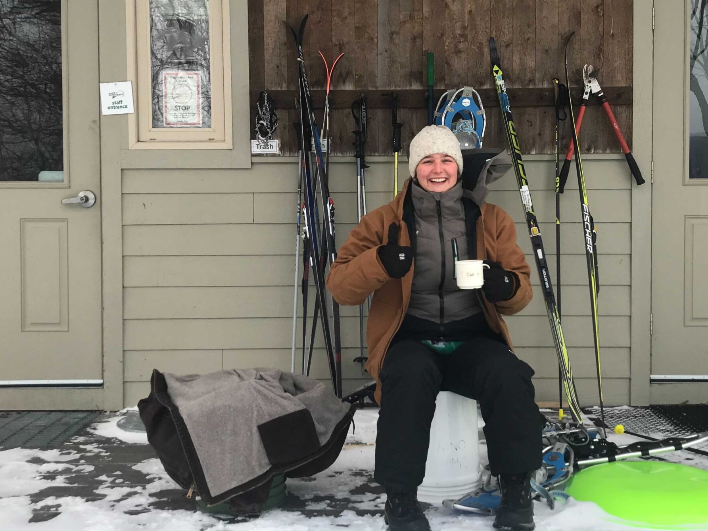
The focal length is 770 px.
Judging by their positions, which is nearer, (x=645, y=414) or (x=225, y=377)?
(x=225, y=377)

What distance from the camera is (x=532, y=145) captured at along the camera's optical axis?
143 inches

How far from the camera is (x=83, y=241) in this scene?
3777 millimetres

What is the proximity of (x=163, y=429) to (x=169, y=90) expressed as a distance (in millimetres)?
1866

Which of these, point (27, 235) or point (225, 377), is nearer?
point (225, 377)

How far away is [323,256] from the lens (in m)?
3.56

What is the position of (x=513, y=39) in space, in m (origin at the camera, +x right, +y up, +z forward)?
(0.76, 1.08, 3.60)

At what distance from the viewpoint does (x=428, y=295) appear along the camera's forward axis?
8.55 ft

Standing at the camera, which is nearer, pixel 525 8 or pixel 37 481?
pixel 37 481

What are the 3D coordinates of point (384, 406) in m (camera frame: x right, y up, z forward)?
(0.09, -0.42, 2.33)

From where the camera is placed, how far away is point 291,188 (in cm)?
369

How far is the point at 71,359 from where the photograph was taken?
382 cm

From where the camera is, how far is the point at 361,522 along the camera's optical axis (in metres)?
2.40

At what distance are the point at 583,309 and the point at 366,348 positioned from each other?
3.48ft

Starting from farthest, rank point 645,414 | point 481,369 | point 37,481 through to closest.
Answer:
1. point 645,414
2. point 37,481
3. point 481,369

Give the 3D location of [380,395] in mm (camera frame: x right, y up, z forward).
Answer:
(84, -412, 2453)

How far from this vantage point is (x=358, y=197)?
3.60m

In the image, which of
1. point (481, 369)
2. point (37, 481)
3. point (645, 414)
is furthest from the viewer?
point (645, 414)

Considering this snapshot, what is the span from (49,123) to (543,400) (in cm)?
272

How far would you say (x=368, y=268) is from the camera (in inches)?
96.8

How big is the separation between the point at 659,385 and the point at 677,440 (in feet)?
3.69

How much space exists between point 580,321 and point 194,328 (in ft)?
6.06

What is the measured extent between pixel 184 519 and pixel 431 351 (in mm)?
934
